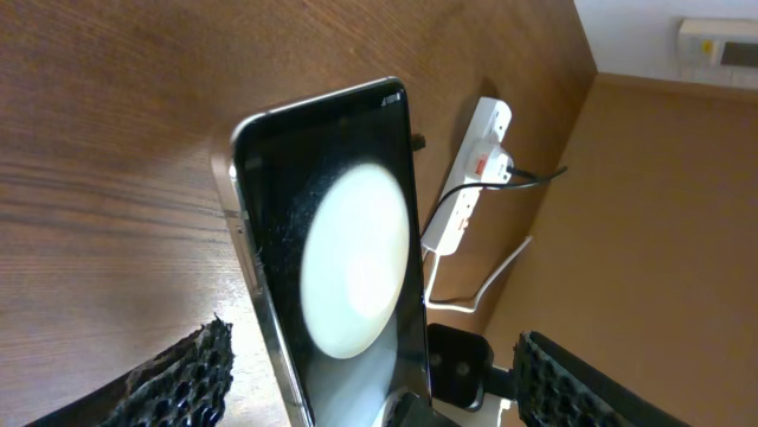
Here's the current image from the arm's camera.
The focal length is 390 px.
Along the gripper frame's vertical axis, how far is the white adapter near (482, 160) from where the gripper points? down 7.0 cm
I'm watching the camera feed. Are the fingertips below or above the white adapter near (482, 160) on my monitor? below
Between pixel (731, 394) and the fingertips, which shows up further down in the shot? pixel (731, 394)
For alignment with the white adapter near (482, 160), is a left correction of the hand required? nope
